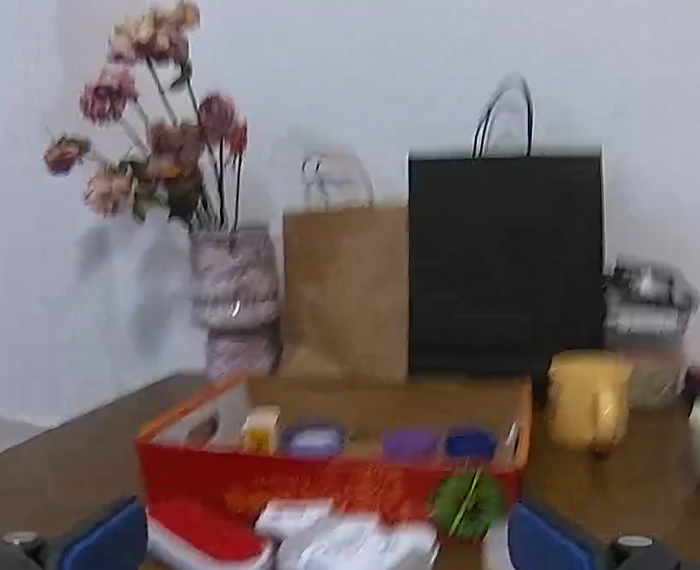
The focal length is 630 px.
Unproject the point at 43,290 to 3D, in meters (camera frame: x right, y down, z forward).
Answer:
(-0.635, 0.001, 1.209)

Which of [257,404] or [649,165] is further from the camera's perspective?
[649,165]

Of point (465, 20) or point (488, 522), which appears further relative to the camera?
point (465, 20)

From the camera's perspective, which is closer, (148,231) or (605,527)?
(605,527)

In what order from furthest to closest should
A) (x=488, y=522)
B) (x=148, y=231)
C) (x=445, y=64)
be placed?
(x=148, y=231) → (x=445, y=64) → (x=488, y=522)

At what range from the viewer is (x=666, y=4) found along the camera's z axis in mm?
762

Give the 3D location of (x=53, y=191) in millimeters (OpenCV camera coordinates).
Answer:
(-591, -200, 1168)

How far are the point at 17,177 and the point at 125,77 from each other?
574mm

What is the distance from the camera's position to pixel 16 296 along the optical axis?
48.81 inches

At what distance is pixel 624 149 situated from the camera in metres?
0.817

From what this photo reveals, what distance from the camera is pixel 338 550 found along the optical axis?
380 mm

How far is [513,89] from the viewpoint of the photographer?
857 mm

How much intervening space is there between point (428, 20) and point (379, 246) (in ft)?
1.152

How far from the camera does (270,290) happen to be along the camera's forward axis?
0.952 meters

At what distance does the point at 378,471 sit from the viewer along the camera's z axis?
1.514 feet

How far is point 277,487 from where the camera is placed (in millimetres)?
487

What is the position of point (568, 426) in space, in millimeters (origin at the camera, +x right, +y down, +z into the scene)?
(240, 151, 654)

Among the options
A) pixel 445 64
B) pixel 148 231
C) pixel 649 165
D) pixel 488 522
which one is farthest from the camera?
pixel 148 231

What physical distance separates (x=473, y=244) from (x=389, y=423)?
257mm

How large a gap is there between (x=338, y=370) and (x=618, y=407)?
420 mm

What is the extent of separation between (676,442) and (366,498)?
39.3 centimetres

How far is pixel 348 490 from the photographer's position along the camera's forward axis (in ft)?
1.542

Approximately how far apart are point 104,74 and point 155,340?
1.697ft
